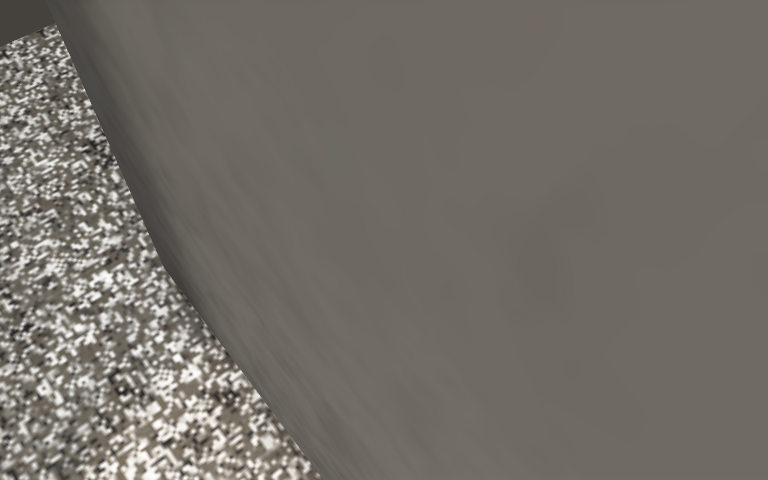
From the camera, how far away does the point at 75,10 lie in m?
0.370

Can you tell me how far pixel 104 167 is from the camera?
791mm

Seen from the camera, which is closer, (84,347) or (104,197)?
(84,347)

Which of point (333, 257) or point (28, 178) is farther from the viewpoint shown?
point (28, 178)

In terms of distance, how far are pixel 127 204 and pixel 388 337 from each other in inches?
23.67

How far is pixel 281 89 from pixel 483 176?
8.4 centimetres

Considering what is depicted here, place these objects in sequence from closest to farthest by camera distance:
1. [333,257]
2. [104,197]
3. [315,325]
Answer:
[333,257]
[315,325]
[104,197]

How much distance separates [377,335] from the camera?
0.842ft

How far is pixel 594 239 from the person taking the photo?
0.122 metres

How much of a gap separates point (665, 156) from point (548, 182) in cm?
2.7

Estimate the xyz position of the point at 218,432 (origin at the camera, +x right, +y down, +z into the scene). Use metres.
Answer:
(-0.158, 0.183, 0.650)

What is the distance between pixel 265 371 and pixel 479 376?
0.375 m

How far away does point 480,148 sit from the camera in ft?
0.443

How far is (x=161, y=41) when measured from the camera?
271mm

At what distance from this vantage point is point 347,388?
0.346 meters

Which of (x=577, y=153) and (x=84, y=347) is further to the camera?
(x=84, y=347)

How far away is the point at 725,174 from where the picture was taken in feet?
0.303

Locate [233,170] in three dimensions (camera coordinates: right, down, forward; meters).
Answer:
(-0.064, -0.030, 0.291)

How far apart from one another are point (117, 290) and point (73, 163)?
17.9cm

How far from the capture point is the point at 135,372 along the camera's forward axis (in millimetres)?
673

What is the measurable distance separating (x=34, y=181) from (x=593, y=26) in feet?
2.631

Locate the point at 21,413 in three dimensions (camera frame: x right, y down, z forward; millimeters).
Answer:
(-343, 164, 645)

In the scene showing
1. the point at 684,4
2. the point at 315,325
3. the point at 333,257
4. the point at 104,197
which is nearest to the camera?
the point at 684,4
